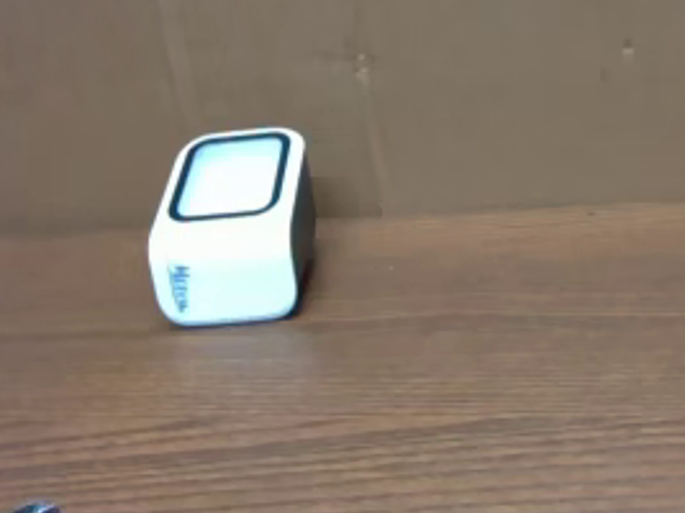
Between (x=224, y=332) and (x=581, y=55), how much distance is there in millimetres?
306

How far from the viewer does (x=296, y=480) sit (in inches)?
15.61

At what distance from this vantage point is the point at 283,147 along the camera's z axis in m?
0.573

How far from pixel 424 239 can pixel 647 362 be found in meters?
0.221

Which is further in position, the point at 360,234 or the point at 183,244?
the point at 360,234

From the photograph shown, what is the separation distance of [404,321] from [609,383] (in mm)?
139

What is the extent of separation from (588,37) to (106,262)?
400mm

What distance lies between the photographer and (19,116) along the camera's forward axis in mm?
714

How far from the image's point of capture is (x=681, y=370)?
16.20 inches

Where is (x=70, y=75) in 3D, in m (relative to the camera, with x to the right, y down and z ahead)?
(-0.207, -0.141, 0.684)

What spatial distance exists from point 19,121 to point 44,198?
2.65 inches

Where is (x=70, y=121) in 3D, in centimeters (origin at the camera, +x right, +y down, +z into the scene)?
(-21.3, -10.8, 70.3)

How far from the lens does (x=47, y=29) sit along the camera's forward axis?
2.201 feet

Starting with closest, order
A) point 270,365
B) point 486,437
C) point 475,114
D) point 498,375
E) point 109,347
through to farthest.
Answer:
point 486,437 < point 498,375 < point 270,365 < point 109,347 < point 475,114

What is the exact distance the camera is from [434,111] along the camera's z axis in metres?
0.615

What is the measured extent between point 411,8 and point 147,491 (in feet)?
1.190

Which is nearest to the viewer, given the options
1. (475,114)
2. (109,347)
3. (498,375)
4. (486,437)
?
(486,437)

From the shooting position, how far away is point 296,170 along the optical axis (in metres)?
0.556

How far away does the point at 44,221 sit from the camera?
0.756 metres

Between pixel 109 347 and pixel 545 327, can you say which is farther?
pixel 109 347

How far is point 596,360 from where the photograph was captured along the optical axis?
435 mm

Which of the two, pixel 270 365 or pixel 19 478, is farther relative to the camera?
pixel 270 365

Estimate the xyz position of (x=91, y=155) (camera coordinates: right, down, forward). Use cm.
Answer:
(-20.0, -8.3, 71.2)
